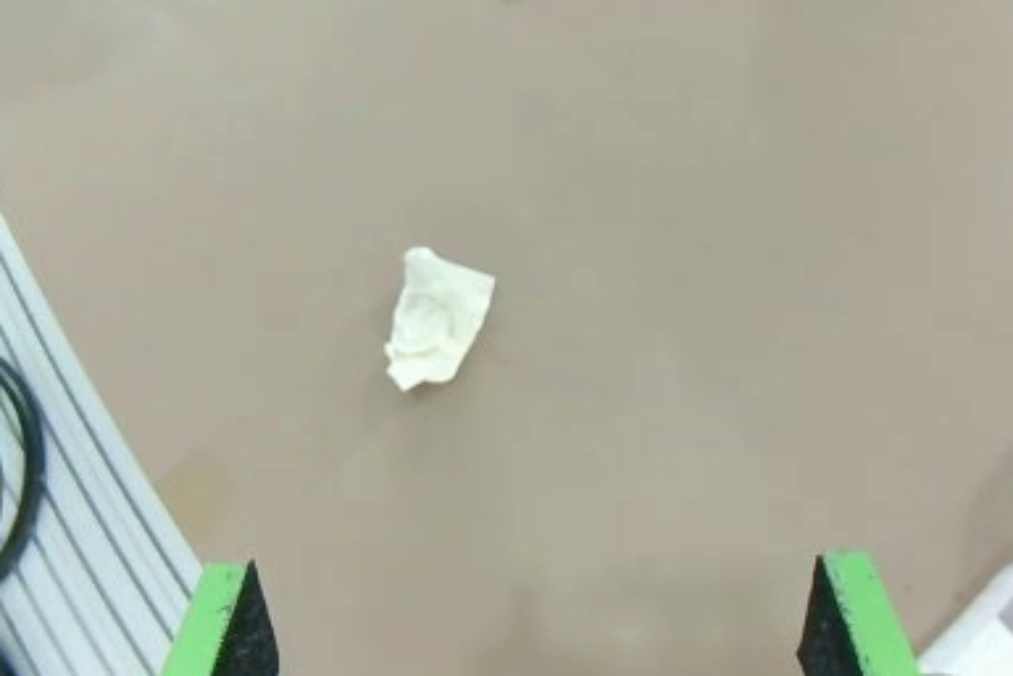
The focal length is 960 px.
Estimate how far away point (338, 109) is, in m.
0.557
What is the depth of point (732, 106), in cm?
53.0
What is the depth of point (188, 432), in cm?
50.5
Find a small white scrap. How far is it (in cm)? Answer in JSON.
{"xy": [443, 295], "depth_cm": 49.6}
